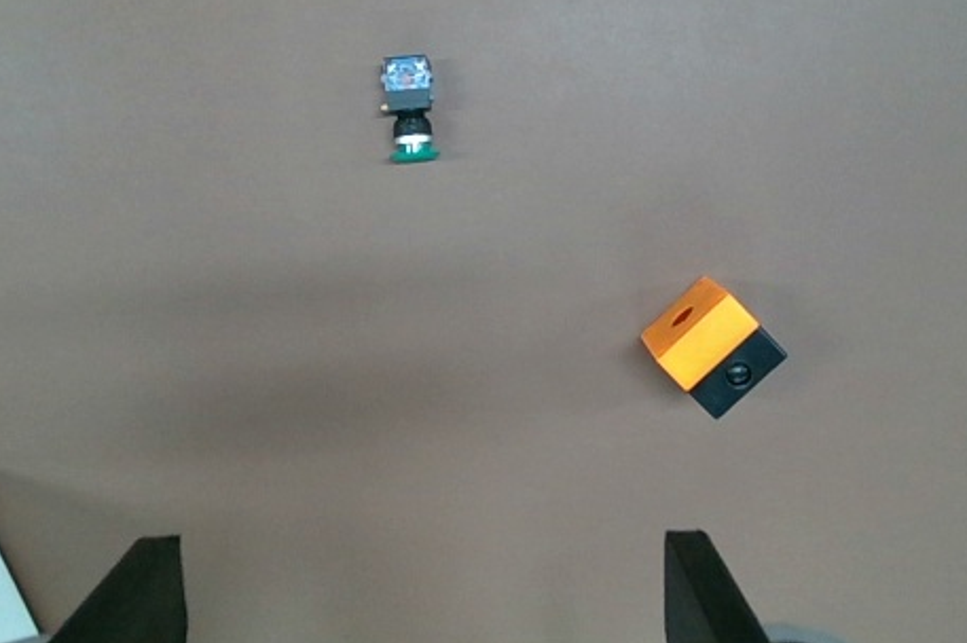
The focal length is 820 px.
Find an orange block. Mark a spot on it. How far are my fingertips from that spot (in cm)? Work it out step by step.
Where the fingertips would meet: pixel (425, 546), depth ≈ 16.4 cm
Orange block: pixel (701, 328), depth ≈ 59.1 cm
Ahead = object depth - fingertip depth = 59.1 - 16.4 = 42.7 cm
Right of the fingertips ≈ 17.1 cm
Down from the fingertips ≈ -0.2 cm
Total distance = sqrt(ahead^2 + right^2 + down^2) = sqrt(42.7^2 + 17.1^2 + (-0.2)^2) = 46.0 cm
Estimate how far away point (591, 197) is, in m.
0.655
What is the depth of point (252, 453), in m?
0.694
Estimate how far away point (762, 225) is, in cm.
65.5
